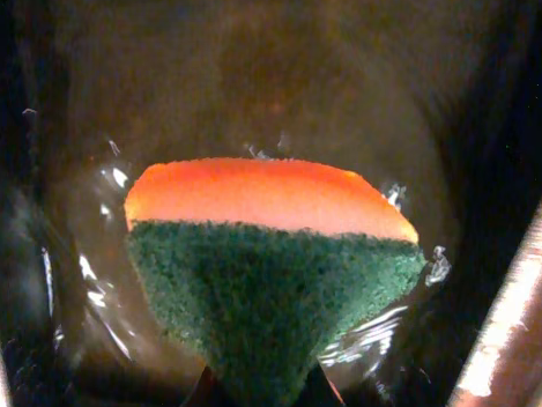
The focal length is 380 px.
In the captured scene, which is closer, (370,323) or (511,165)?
(511,165)

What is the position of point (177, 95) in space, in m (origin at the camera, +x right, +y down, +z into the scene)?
(-0.036, -0.042, 0.146)

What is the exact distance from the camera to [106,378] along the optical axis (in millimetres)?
203

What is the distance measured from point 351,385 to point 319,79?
162 mm

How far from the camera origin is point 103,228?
16.8cm

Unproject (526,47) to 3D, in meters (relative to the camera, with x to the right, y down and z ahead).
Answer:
(0.095, -0.058, 0.139)

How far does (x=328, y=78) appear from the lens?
14.3 centimetres

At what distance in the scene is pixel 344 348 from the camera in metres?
0.20

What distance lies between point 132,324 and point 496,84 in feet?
0.64

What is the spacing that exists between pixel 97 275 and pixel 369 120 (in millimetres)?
142

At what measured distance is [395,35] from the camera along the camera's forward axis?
0.452 feet

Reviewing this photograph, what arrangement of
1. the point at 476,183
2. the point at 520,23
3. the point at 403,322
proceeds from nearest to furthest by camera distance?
the point at 520,23 < the point at 476,183 < the point at 403,322

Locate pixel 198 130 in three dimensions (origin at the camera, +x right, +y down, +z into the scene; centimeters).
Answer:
(-2.9, -3.0, 15.1)

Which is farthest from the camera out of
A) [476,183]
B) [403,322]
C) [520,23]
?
[403,322]

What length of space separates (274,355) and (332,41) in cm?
11.5

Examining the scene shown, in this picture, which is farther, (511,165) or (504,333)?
(504,333)

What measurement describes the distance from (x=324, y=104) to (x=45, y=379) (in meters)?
0.19

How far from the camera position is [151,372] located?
0.663 ft

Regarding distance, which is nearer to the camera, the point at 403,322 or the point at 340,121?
the point at 340,121

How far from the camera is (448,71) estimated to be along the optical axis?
0.14m

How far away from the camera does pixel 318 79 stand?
14.3cm

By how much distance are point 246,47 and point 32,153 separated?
0.321 ft

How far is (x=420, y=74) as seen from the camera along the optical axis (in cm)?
14.3
